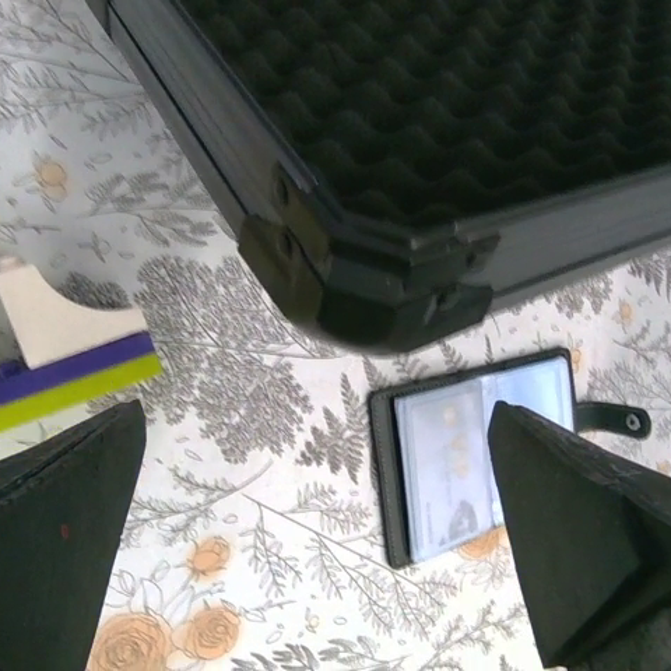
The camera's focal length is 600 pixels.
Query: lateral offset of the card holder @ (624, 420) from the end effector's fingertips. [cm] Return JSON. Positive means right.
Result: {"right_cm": 20.1}
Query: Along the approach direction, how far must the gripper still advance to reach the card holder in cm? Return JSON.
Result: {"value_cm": 13.7}
